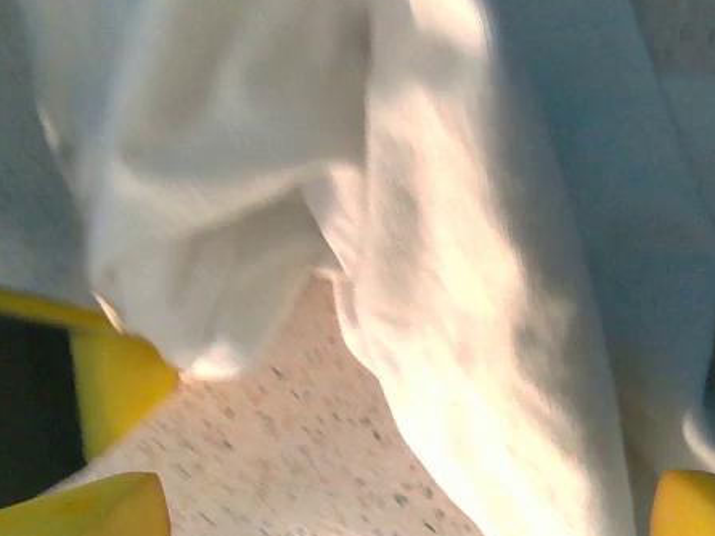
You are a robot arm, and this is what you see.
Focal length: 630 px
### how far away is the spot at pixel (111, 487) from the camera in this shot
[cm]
8.7cm

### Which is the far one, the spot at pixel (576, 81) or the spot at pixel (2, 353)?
the spot at pixel (576, 81)

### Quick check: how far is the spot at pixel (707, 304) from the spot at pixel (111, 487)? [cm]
13.9cm

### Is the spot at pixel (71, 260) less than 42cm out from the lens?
yes

